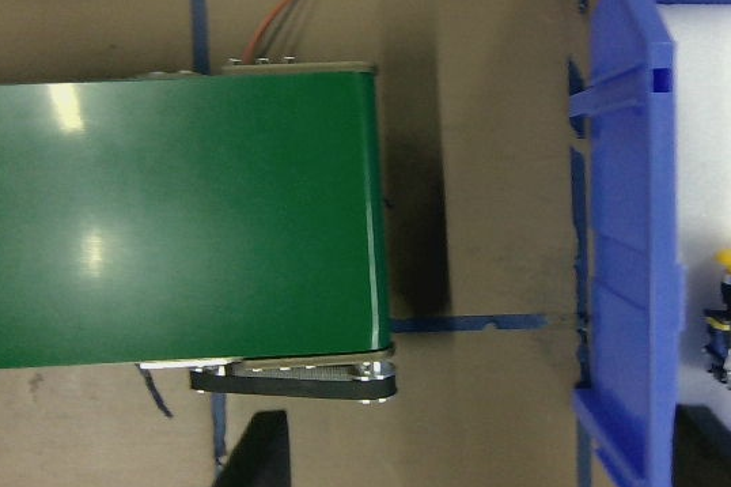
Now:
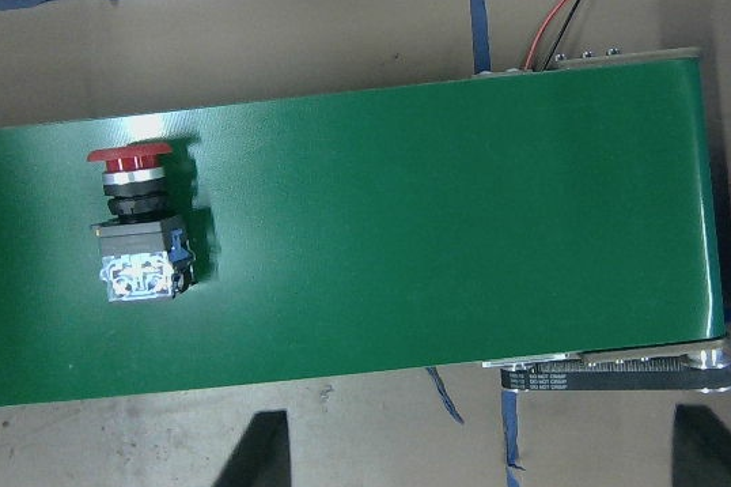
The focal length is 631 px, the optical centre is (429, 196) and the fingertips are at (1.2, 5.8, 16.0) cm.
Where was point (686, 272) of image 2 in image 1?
[349, 284]
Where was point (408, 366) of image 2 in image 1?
[64, 365]
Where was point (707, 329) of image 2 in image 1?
[367, 341]
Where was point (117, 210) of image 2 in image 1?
out of view
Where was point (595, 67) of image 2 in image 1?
[260, 75]
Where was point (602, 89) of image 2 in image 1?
[266, 97]
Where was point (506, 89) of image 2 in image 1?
[166, 92]
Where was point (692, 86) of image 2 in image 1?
[363, 99]
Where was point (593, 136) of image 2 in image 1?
[257, 144]
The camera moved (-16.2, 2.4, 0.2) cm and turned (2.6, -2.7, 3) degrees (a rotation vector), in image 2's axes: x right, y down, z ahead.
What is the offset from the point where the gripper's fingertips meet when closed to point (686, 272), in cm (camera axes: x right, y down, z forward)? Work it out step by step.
Match in image 1: (349, 284)
Lens distortion: small
With the camera's turn undone = (349, 284) rotated by (-2.6, 2.7, -3) degrees = (384, 316)
Parallax in x = 384 - 686 = -302 px
Pixels from centre = 384 - 429 = -45 px
Depth = (focal length * move right - pixels from centre * move ahead) / parallax = (631 * (-16.2) - (-45) * 0.2) / (-302) = (-10222.2 - (-9)) / (-302) = -10213.2 / (-302) = 33.8 cm
Right of the camera = (x - centre x) * depth / focal length = (686 - 429) * 33.8 / 631 = 13.8 cm
Down from the camera = (y - centre y) * depth / focal length = (272 - 196) * 33.8 / 631 = 4.1 cm
From the fingertips = (right, down, depth) - fingertips = (13.8, 4.1, 33.8) - (1.2, 5.8, 16.0) = (12.6, -1.7, 17.8) cm
Would closing now pinch that exact spot? no
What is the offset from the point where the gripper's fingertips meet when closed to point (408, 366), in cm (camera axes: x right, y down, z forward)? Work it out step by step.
Match in image 1: (64, 365)
Lens distortion: small
With the camera's turn undone = (64, 365) rotated by (-2.6, 2.7, -3) degrees = (108, 409)
Parallax in x = 108 - 408 = -300 px
Pixels from centre = 108 - 429 = -321 px
Depth = (focal length * move right - pixels from centre * move ahead) / parallax = (631 * (-16.2) - (-321) * 0.2) / (-300) = (-10222.2 - (-64.2)) / (-300) = -10158 / (-300) = 33.9 cm
Right of the camera = (x - centre x) * depth / focal length = (408 - 429) * 33.9 / 631 = -1.1 cm
Down from the camera = (y - centre y) * depth / focal length = (366 - 196) * 33.9 / 631 = 9.1 cm
From the fingertips = (right, down, depth) - fingertips = (-1.1, 9.1, 33.9) - (1.2, 5.8, 16.0) = (-2.3, 3.3, 17.9) cm
Would closing now pinch that exact spot? no
